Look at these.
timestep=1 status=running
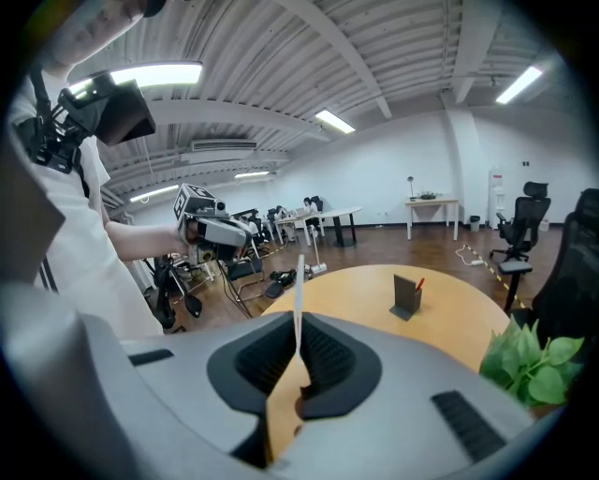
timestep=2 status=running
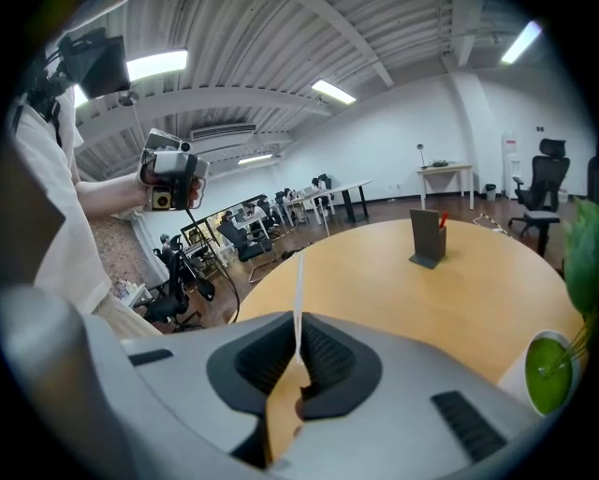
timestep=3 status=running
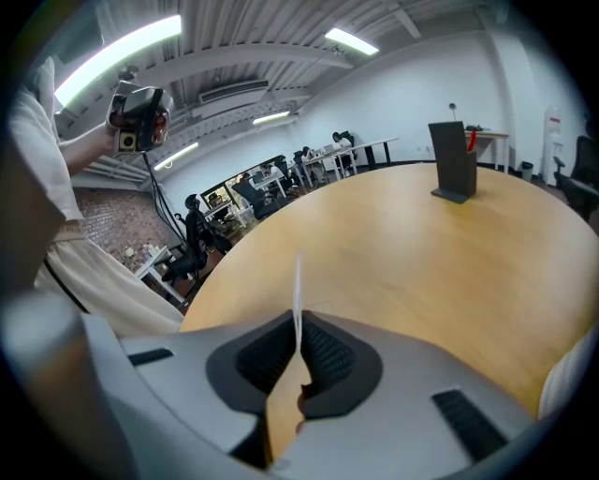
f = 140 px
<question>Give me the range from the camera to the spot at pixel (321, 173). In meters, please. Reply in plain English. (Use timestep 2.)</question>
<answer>The spot at pixel (321, 173) sits about 4.35m away.</answer>
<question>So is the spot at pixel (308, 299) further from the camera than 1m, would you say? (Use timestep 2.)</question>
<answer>No.</answer>
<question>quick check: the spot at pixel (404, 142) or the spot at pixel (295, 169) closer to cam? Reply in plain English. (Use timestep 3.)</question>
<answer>The spot at pixel (404, 142), by the look of it.</answer>
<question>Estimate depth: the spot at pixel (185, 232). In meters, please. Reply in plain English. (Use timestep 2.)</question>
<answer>It's 4.18m away.</answer>
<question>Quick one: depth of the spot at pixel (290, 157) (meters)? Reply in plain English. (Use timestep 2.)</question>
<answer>I'd estimate 4.84m.</answer>
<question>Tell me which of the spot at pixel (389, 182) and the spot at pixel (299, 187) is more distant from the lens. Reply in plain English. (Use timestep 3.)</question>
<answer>Looks like the spot at pixel (299, 187).</answer>
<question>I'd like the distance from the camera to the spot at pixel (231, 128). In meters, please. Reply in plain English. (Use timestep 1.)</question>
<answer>The depth is 2.31m.</answer>
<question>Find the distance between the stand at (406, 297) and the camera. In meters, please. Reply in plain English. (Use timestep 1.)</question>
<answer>The camera is 0.38m from the stand at (406, 297).</answer>
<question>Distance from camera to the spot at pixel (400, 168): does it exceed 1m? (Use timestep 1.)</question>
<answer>Yes.</answer>
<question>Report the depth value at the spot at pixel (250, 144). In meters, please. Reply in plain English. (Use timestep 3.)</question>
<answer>That's 4.54m.</answer>
